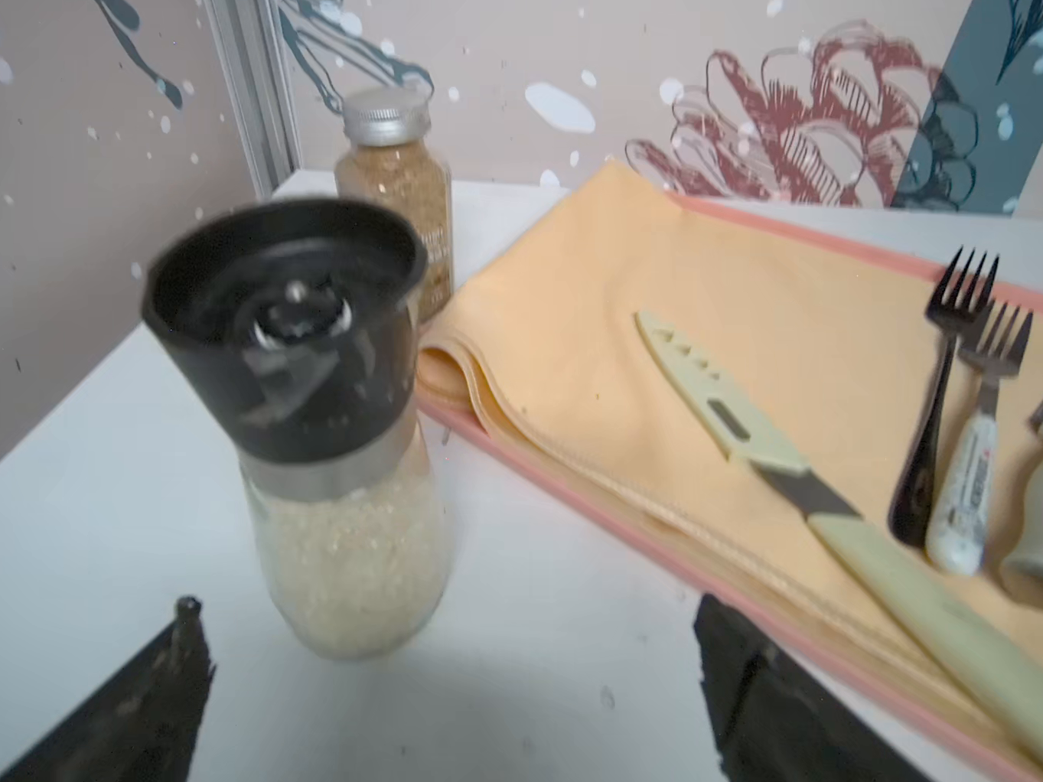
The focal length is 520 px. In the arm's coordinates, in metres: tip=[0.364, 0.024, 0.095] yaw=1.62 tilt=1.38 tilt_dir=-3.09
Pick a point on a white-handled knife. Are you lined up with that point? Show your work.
White-handled knife: at (947, 620)
Where the gripper would land if lowered straight down: (457, 778)
Error right in the image ≈ 0.153 m
Error up in the image ≈ 0.031 m
Image right, in the arm's axes = (cos(yaw), sin(yaw)) = (cos(1.62), sin(1.62)) = (-0.049, 0.999)
Image up, in the arm's axes = (-sin(yaw), cos(yaw)) = (-0.999, -0.049)
Move = error right × image right + error up × image up = 0.153 × (-0.049, 0.999) + 0.031 × (-0.999, -0.049) = (-0.038, 0.151) m
New position = tip + move = (0.364, 0.024) + (-0.038, 0.151) = (0.326, 0.175) m
Distance to move = √((-0.038)² + 0.151²) = 0.156 m
Lined up (within 0.02 m)? 0.156 ≥ 0.02, so no
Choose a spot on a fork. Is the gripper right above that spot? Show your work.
Fork: at (957, 522)
Where the gripper would land if lowered straight down: (457, 778)
Error right in the image ≈ 0.179 m
Error up in the image ≈ 0.063 m
Image right, in the arm's axes = (cos(yaw), sin(yaw)) = (cos(1.62), sin(1.62)) = (-0.049, 0.999)
Image up, in the arm's axes = (-sin(yaw), cos(yaw)) = (-0.999, -0.049)
Move = error right × image right + error up × image up = 0.179 × (-0.049, 0.999) + 0.063 × (-0.999, -0.049) = (-0.072, 0.176) m
New position = tip + move = (0.364, 0.024) + (-0.072, 0.176) = (0.292, 0.200) m
Distance to move = √((-0.072)² + 0.176²) = 0.190 m
Lined up (within 0.02 m)? 0.190 ≥ 0.02, so no
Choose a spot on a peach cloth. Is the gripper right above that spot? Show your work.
Peach cloth: at (809, 320)
Where the gripper would land if lowered straight down: (457, 778)
Error right in the image ≈ 0.196 m
Error up in the image ≈ 0.186 m
Image right, in the arm's axes = (cos(yaw), sin(yaw)) = (cos(1.62), sin(1.62)) = (-0.049, 0.999)
Image up, in the arm's axes = (-sin(yaw), cos(yaw)) = (-0.999, -0.049)
Move = error right × image right + error up × image up = 0.196 × (-0.049, 0.999) + 0.186 × (-0.999, -0.049) = (-0.195, 0.187) m
New position = tip + move = (0.364, 0.024) + (-0.195, 0.187) = (0.169, 0.211) m
Distance to move = √((-0.195)² + 0.187²) = 0.270 m
Lined up (within 0.02 m)? 0.270 ≥ 0.02, so no
